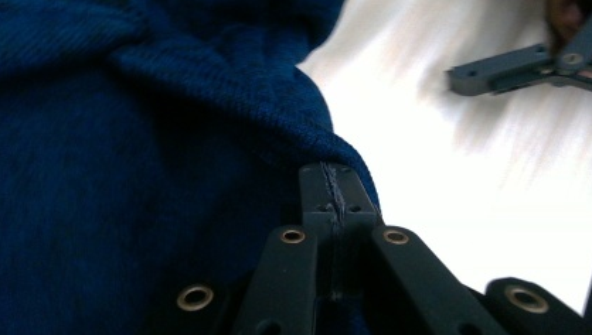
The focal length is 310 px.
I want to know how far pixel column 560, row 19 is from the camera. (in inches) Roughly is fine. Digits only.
7

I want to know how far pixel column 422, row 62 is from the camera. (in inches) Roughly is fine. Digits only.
7

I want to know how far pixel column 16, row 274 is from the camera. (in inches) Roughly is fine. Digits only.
3

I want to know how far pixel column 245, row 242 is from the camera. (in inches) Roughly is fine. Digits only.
4

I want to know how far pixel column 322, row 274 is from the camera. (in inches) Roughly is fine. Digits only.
3

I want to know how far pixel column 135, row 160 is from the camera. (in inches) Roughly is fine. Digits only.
4

